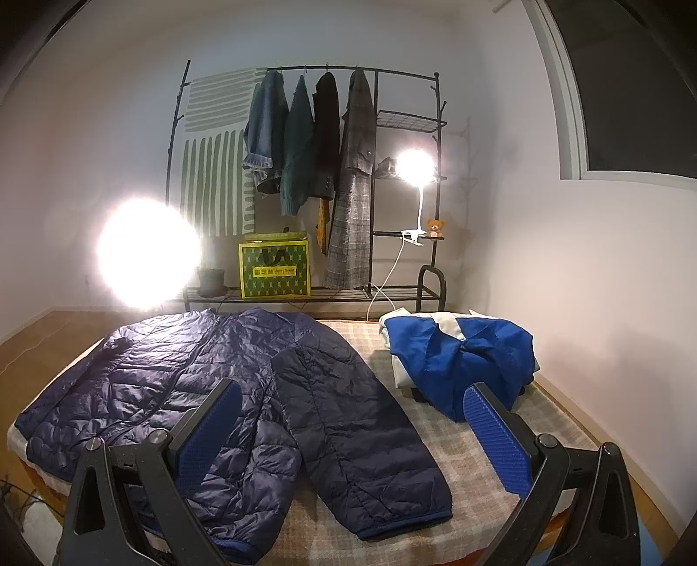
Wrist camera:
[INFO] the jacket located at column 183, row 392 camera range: 37.7 cm.
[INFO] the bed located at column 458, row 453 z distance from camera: 30.3 cm.
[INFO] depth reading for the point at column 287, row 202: 97.0 cm.
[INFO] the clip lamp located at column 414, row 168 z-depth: 102.6 cm.
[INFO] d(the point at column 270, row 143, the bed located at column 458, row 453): 108.1 cm.
